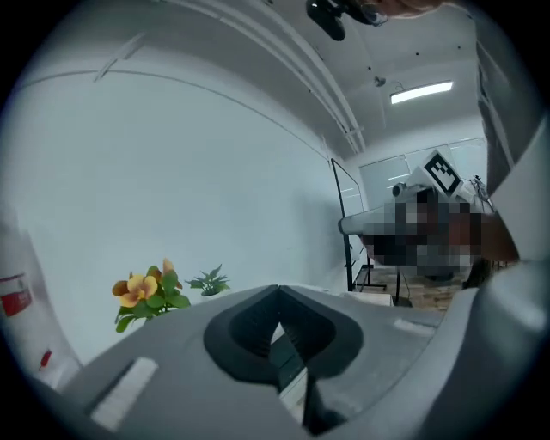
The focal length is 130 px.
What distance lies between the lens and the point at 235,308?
0.224ft

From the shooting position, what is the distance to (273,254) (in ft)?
2.525

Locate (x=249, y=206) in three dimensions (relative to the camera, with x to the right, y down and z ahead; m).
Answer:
(-0.140, -0.080, 0.695)

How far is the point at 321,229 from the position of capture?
49.41 inches

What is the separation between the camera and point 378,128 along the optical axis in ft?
6.725

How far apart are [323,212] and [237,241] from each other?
3.358ft

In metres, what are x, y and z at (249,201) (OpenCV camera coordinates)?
(-0.141, -0.109, 0.700)

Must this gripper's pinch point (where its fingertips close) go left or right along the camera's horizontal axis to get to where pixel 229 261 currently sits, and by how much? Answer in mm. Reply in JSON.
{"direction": "left", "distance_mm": 223}

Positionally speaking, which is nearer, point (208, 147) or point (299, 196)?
point (208, 147)

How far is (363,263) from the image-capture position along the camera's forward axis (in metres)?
2.391

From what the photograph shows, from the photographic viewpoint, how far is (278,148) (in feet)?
3.140

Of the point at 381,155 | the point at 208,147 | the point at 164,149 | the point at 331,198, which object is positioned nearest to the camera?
the point at 164,149

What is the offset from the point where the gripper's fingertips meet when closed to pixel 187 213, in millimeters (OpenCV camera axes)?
(-366, -85, 361)

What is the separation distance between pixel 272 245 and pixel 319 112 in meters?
2.221

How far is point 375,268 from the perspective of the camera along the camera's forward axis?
2.285m

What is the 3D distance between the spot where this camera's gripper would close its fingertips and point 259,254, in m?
0.610

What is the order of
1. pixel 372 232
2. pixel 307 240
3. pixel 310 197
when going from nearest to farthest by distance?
pixel 372 232 < pixel 307 240 < pixel 310 197

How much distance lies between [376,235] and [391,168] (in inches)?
127.72

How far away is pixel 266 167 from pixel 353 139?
2.352 m

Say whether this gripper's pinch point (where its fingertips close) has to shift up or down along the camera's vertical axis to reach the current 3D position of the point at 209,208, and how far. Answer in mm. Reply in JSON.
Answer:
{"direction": "up", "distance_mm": 111}

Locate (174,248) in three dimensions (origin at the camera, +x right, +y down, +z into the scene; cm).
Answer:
(-38.5, 10.5, 41.5)

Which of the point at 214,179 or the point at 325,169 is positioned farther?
the point at 325,169

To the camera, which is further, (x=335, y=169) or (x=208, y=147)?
(x=335, y=169)

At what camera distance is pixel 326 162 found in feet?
5.649

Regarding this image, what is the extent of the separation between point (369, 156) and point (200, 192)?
3301mm

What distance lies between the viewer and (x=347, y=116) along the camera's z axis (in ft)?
5.002

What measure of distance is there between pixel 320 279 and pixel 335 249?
47.8 cm
